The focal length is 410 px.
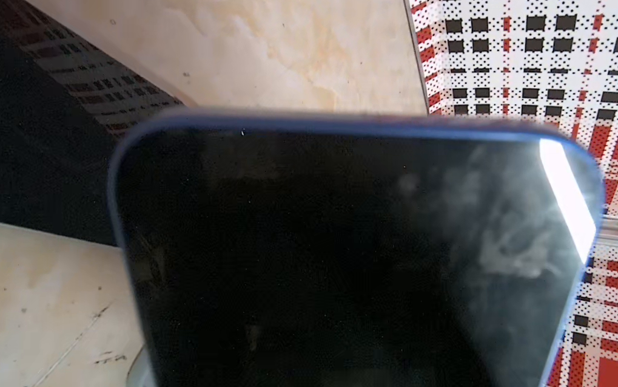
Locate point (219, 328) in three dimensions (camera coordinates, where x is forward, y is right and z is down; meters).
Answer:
(0.067, -0.014, 0.021)

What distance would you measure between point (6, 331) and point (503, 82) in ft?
2.047

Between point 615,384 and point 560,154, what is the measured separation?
782mm

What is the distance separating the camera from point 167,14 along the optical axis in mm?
212

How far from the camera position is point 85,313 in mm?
184

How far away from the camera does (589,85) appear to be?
1.768ft

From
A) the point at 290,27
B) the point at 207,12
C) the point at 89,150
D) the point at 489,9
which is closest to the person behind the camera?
the point at 89,150

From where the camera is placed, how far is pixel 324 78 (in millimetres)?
343

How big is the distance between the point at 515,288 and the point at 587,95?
623 millimetres

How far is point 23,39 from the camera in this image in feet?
0.501

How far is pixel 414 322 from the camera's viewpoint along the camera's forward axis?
6.3cm

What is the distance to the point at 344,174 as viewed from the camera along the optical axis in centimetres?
5.7

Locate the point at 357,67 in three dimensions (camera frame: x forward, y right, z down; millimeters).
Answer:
(393, 47, -107)

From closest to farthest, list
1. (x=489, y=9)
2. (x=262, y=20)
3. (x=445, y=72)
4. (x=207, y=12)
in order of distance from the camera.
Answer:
(x=207, y=12) < (x=262, y=20) < (x=489, y=9) < (x=445, y=72)

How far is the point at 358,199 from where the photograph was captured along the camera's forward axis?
0.190ft

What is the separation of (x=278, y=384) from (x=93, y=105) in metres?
0.145

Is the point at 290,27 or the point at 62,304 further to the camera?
the point at 290,27

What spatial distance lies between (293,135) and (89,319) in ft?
0.562

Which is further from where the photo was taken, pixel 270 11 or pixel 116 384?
pixel 270 11

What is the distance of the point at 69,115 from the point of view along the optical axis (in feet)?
0.546

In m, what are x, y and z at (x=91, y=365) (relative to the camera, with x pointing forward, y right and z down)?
(0.187, -0.097, 0.073)

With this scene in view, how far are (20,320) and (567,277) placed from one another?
185 millimetres

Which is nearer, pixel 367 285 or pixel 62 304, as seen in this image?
pixel 367 285
